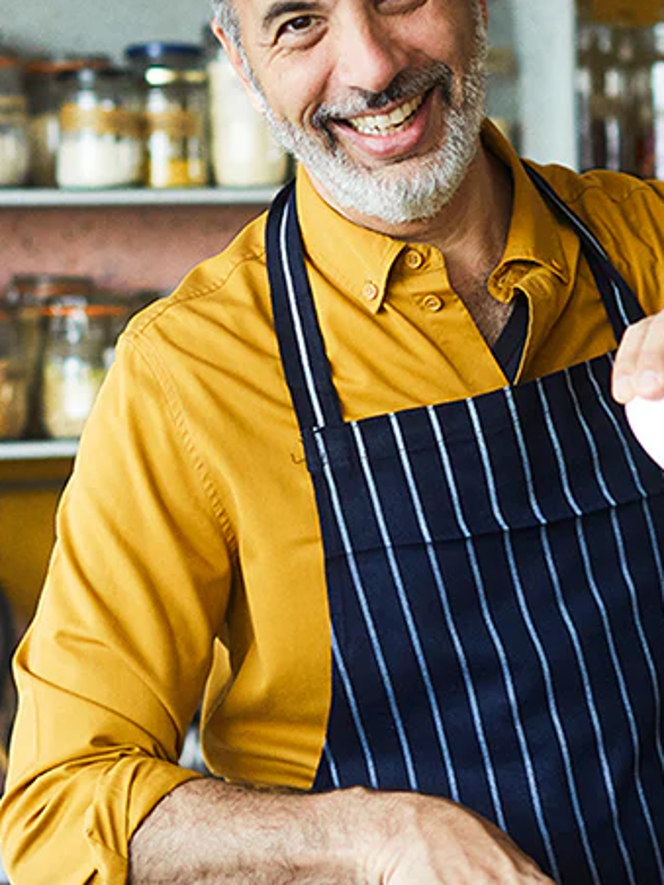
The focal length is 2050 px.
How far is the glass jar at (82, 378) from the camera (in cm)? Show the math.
Opposite edges: (85, 300), (67, 438)
True size ≈ 17.9 cm
Size in the image = √((85 − 67)² + (438 − 300)²) = 139 px
Distance = focal length × true size ÷ size in the image = 2050 × 17.9 ÷ 139 = 264.0 cm
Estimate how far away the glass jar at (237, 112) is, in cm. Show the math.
Opposite edges: (217, 43), (222, 187)
True size ≈ 18.8 cm
Size in the image = √((222 − 217)² + (187 − 43)²) = 144 px
Distance = focal length × true size ÷ size in the image = 2050 × 18.8 ÷ 144 = 267.6 cm
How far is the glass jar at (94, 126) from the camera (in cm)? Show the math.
Opposite edges: (95, 63), (95, 190)
True size ≈ 16.4 cm
Size in the image = 190 − 63 = 127 px
Distance = focal length × true size ÷ size in the image = 2050 × 16.4 ÷ 127 = 264.7 cm
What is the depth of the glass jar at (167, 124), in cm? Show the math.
Opposite edges: (162, 41), (183, 188)
True size ≈ 19.3 cm
Size in the image = √((183 − 162)² + (188 − 41)²) = 148 px
Distance = focal length × true size ÷ size in the image = 2050 × 19.3 ÷ 148 = 267.3 cm
